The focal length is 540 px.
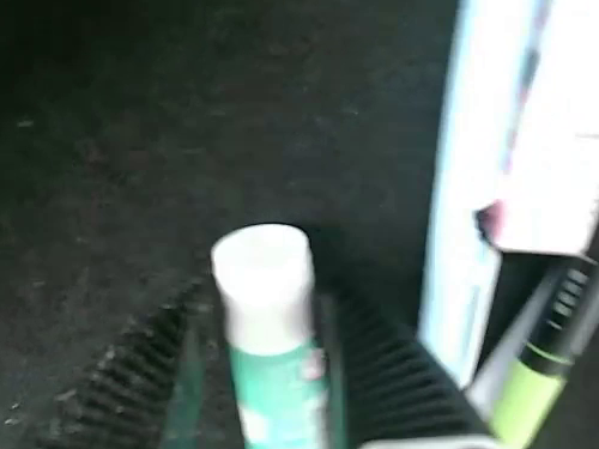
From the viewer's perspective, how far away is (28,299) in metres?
0.135

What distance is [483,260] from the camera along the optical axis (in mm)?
127

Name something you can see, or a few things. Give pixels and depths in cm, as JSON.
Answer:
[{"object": "green-and-black pen", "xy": [540, 372], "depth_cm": 13.0}, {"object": "glue stick", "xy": [273, 420], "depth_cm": 12.8}]

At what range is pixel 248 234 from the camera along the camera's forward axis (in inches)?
4.90

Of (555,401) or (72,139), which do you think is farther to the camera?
(555,401)

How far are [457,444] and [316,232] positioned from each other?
0.059 metres

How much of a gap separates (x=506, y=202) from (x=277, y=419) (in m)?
0.071

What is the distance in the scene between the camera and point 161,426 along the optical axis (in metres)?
0.087

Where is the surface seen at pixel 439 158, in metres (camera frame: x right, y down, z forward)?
(0.030, -0.014, 0.119)

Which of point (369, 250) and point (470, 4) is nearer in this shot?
point (470, 4)

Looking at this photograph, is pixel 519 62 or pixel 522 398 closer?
pixel 519 62

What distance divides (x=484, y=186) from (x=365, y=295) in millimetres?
34

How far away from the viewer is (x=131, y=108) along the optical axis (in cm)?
11.4

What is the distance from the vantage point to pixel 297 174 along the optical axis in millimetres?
121

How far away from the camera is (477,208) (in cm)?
12.0

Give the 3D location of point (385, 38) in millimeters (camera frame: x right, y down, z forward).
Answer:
(17, -37, 109)

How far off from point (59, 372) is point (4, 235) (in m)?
0.043

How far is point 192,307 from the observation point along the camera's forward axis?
11.6 cm
